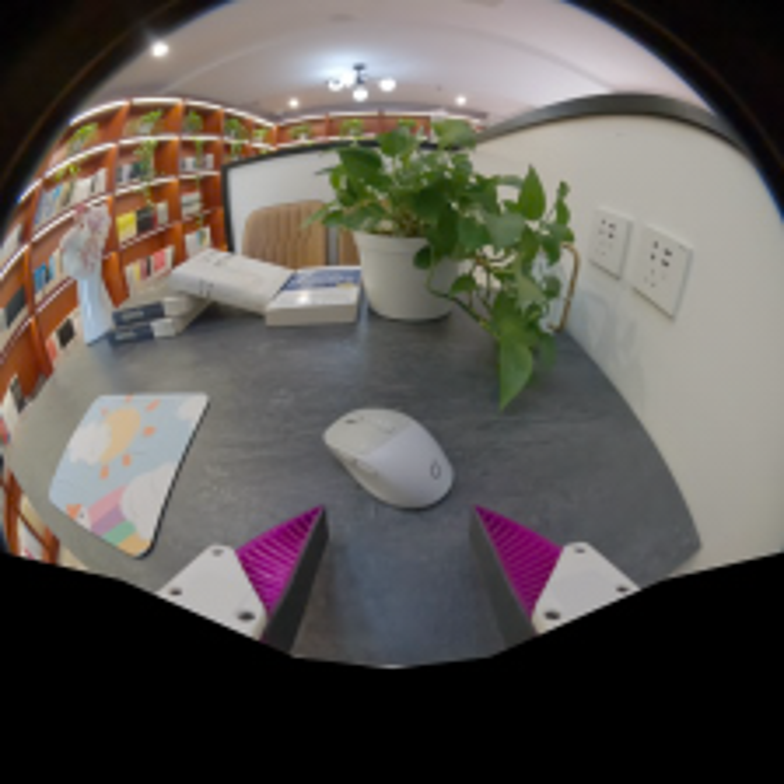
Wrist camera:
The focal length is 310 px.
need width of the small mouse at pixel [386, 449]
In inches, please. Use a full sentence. From the image, the width of the small mouse at pixel [386, 449] is estimated at 2.3 inches.
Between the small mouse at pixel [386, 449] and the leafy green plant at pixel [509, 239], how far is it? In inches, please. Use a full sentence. The Euclidean distance from the leafy green plant at pixel [509, 239] to the small mouse at pixel [386, 449] measures 8.0 inches.
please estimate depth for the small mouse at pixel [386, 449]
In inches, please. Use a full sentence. The camera depth at the small mouse at pixel [386, 449] is 8.1 inches.
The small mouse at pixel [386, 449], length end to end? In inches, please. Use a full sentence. Tip to tip, the small mouse at pixel [386, 449] measures about 3.7 inches.
